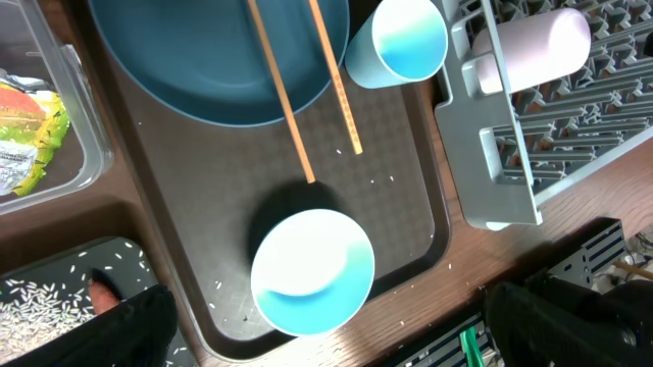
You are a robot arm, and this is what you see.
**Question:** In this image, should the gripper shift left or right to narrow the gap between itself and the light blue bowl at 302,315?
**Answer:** Left

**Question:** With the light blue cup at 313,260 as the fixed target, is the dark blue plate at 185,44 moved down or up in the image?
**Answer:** Down

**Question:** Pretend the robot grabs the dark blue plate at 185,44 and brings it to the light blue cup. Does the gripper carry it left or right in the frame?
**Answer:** Right

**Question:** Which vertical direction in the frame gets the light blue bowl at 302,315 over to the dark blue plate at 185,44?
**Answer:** Up

